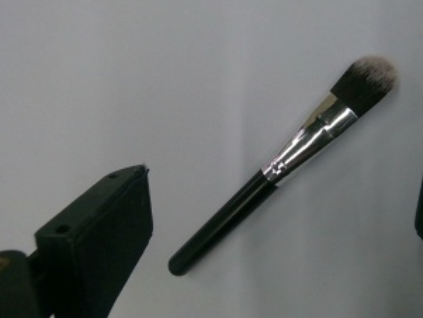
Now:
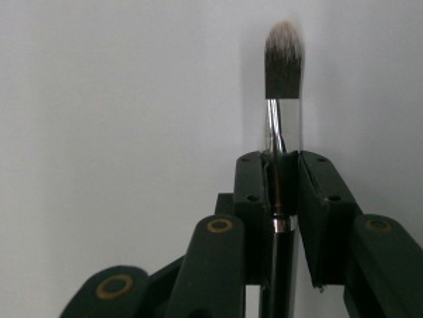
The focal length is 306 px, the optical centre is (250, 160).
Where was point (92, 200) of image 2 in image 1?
[169, 185]
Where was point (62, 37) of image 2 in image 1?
[154, 57]
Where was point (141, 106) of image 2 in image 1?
[213, 105]
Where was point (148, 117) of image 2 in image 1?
[218, 113]
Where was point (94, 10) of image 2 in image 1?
[180, 35]
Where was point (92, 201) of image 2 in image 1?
[169, 186]
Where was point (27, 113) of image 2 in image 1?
[123, 117]
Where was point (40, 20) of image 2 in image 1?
[139, 46]
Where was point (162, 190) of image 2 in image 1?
[228, 173]
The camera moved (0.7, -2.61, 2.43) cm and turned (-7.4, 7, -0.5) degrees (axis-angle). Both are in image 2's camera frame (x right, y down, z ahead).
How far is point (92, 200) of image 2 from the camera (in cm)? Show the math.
Same point in image 1: (169, 185)
Lens distortion: small
Without the rotation = (169, 185) rotated by (7.4, -7, 0.5) degrees = (128, 145)
Shift in y = 145 - 200 = -55 px
Pixels from centre = 145 - 160 = -15 px
Depth = (focal length · move down - pixels from centre · move ahead) / shift = (306 · (-2.61) - (-15) · 2.43) / (-55) = (-798.66 - (-36.45)) / (-55) = -762.21 / (-55) = 13.9 cm
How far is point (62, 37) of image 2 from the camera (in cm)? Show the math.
Same point in image 1: (154, 57)
Lens distortion: small
Without the rotation = (154, 57) rotated by (7.4, -7, 0.5) degrees = (105, 3)
Shift in x = 105 - 62 = 43 px
Pixels from centre = 105 - 250 = -145 px
Depth = (focal length · move right - pixels from centre · move ahead) / shift = (306 · 0.7 - (-145) · 2.43) / 43 = (214.2 - (-352.35)) / 43 = 566.55 / 43 = 13.2 cm
